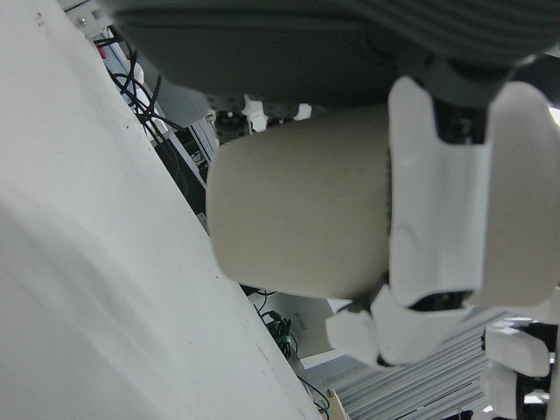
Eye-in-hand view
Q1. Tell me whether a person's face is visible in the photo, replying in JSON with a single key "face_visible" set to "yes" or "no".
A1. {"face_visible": "no"}

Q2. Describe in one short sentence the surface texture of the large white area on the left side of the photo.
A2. It is mostly smooth and plain, with soft grey shading and a few small specks.

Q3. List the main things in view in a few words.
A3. White surface, beige rounded object, white and black gripper parts, dark cables

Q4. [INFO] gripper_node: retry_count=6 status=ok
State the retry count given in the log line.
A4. 6 retries

Q5. Estimate how far from the lens the point at pixel (297, 211) is. Use mm.
A5. 105

Q6. So is point (231, 341) further from the camera than 210 mm, would you say? Yes or no?
A6. Yes.

